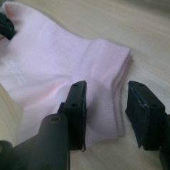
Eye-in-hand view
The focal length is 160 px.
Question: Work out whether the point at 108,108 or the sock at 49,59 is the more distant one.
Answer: The sock at 49,59.

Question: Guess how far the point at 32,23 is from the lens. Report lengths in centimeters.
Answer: Around 17.1 centimeters.

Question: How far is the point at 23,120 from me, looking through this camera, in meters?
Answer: Around 0.132 meters.

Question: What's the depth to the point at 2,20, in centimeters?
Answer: Around 16.7 centimeters.

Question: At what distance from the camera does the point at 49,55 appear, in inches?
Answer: Around 5.8 inches.

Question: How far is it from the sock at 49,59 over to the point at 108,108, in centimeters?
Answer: Around 7.9 centimeters.

